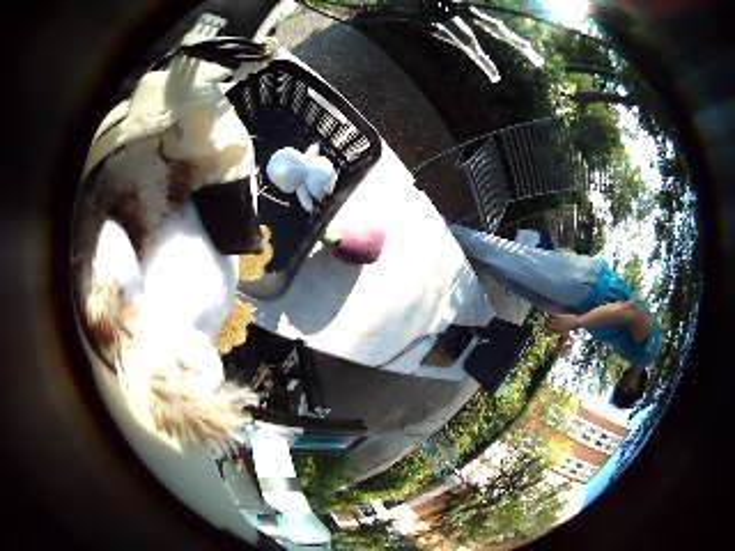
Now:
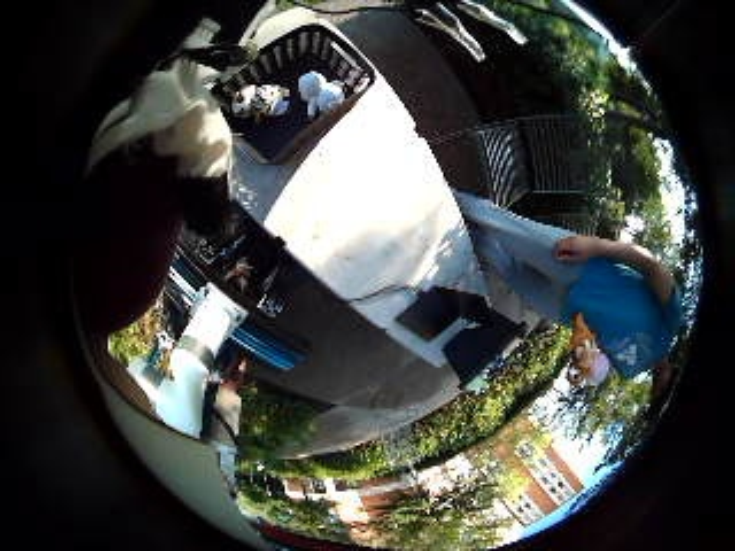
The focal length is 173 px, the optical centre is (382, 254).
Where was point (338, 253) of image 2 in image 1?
[363, 334]
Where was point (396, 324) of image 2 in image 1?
[421, 366]
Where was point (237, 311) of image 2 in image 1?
[292, 430]
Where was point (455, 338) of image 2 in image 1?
[472, 353]
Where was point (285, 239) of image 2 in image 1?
[307, 339]
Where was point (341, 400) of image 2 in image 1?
[372, 431]
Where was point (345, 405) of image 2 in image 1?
[377, 433]
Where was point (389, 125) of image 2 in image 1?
[390, 188]
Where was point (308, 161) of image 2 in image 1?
[311, 256]
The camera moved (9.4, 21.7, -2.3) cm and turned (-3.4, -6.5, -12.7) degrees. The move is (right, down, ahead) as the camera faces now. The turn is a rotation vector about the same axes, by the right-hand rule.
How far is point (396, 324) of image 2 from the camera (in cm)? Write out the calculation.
In image 1: (421, 366)
Lens distortion: too large to triangulate
Depth ≈ 79.8 cm
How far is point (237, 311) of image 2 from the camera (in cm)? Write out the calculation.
In image 1: (292, 430)
Lens distortion: too large to triangulate
Depth ≈ 34.1 cm
